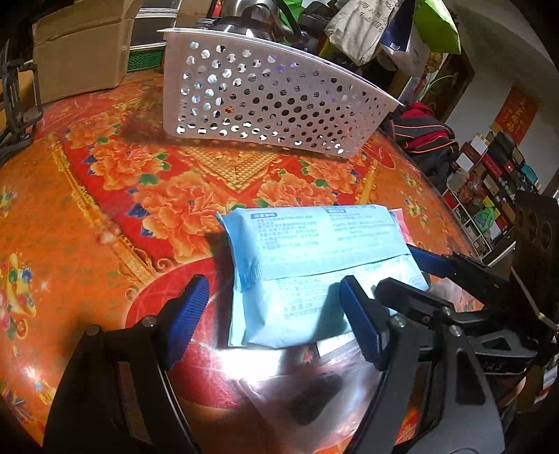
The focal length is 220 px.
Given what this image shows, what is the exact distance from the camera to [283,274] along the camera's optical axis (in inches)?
4.46

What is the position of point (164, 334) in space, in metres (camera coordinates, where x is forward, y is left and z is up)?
(0.064, 0.041, -0.042)

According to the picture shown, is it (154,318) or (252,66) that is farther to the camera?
(252,66)

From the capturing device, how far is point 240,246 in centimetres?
12.2

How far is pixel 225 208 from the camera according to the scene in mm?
176

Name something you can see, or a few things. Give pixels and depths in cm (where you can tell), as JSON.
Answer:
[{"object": "cardboard box", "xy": [80, 52]}, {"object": "blue pack", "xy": [311, 265], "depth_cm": 12.0}]

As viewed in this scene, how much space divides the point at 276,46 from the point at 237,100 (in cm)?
6.4

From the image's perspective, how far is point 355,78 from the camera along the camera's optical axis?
0.177m

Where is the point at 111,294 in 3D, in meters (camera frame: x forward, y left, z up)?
(0.101, 0.102, -0.047)

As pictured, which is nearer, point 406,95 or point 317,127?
point 317,127

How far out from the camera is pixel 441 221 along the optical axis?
12.78 inches

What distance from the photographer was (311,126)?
0.752 feet

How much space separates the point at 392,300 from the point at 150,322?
13.2 cm

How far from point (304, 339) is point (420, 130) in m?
0.923

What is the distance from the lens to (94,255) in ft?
0.359

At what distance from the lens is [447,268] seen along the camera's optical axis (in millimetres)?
142

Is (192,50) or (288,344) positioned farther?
(192,50)

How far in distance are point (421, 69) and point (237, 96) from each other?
3.432ft
